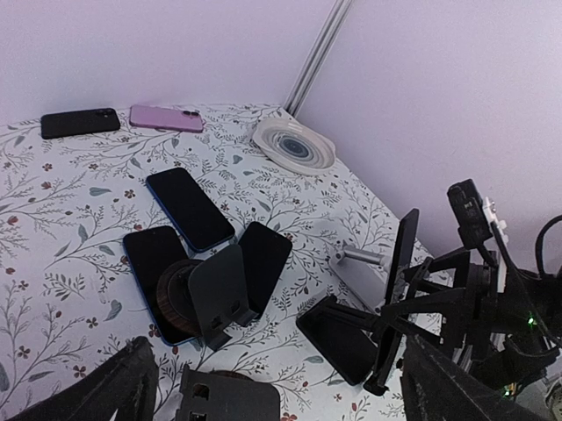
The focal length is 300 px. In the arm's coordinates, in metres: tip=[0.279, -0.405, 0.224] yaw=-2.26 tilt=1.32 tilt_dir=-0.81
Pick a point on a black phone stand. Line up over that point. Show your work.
Black phone stand: pixel (217, 281)
Spot straight below the gripper: (186, 419)
Gap right in the picture ≈ -0.001 m
Gap up in the picture ≈ 0.119 m
Picture right, in the arm's axes = (cos(yaw), sin(yaw)) = (cos(-2.26), sin(-2.26)) = (-0.636, -0.772)
Picture up, in the arm's axes = (-sin(yaw), cos(yaw)) = (0.772, -0.636)
Move = gap right · picture right + gap up · picture up = -0.001 · (-0.636, -0.772) + 0.119 · (0.772, -0.636) = (0.093, -0.075) m
New position = tip + move = (0.279, -0.405) + (0.093, -0.075) = (0.372, -0.480) m
Length of the move = √(0.093² + (-0.075)²) = 0.119 m
Lined up to begin with (within 0.02 m)? 0.119 ≥ 0.02, so no
